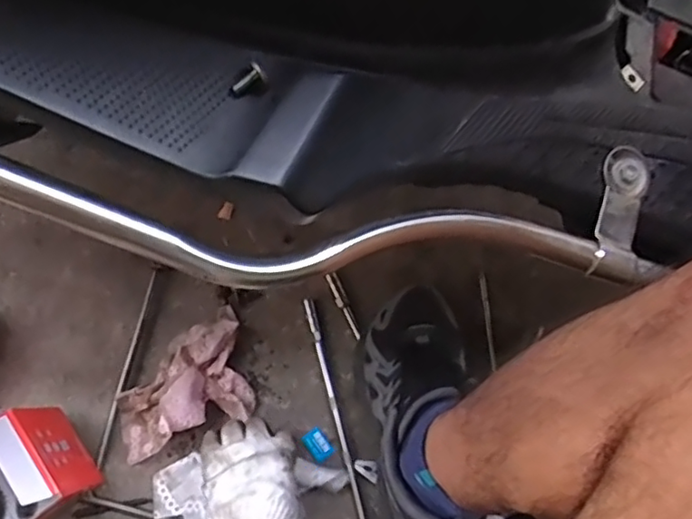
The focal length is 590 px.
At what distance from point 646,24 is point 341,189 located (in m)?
0.283

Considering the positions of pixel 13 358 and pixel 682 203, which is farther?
pixel 13 358

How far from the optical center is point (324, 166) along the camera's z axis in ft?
0.861

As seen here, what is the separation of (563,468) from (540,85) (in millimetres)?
213

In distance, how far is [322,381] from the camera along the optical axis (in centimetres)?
65.2

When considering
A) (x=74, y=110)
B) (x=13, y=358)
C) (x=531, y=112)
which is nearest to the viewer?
(x=74, y=110)

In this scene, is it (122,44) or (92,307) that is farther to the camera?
(92,307)

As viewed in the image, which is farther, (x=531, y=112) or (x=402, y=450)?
(x=402, y=450)

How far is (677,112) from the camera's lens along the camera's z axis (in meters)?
0.402

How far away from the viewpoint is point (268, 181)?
0.242 m

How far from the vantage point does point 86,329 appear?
2.092 ft

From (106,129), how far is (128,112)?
12mm

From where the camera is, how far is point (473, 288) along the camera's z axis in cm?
70.9

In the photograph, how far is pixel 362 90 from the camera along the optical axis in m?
0.274

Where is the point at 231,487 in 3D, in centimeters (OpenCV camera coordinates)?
(-10.3, 20.4, 51.5)

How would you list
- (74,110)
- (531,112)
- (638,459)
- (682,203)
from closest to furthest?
(638,459), (74,110), (531,112), (682,203)

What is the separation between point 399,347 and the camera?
0.598 m

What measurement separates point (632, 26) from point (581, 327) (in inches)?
10.13

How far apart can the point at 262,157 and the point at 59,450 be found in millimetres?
427

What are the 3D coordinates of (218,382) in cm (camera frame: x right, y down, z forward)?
(-13.9, 13.3, 62.4)

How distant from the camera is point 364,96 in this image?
275mm

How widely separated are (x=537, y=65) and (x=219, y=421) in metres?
0.466

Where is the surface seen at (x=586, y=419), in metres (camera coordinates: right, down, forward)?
(0.089, 0.060, 0.232)
